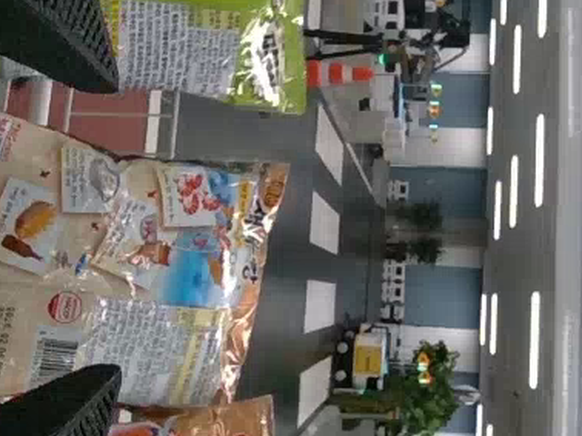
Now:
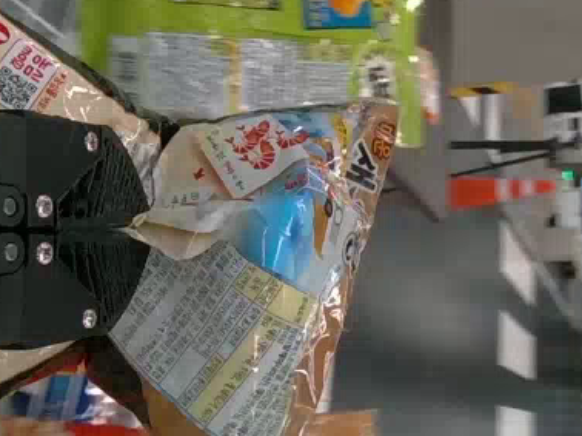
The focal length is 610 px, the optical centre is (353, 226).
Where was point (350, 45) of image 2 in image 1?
[241, 11]
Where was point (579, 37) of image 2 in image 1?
out of view
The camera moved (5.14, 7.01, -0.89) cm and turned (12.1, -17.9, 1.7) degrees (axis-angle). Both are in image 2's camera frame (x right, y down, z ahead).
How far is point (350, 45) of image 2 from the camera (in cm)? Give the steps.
Match in image 1: (241, 11)
Lens distortion: small
Without the rotation = (241, 11) rotated by (-12.1, 17.9, -1.7) degrees = (431, 150)
Disparity in y = 150 - 45 = 105 px
Pixels from centre = 150 - 226 = -76 px
Depth = (focal length · move down - pixels from centre · move ahead) / disparity = (610 · 7.01 - (-76) · (-0.89)) / 105 = (4276.1 - 67.64) / 105 = 4208.46 / 105 = 40.1 cm
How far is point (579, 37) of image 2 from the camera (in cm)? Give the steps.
Match in image 1: out of view, so can't triangulate
Estimated depth ≈ 203.5 cm
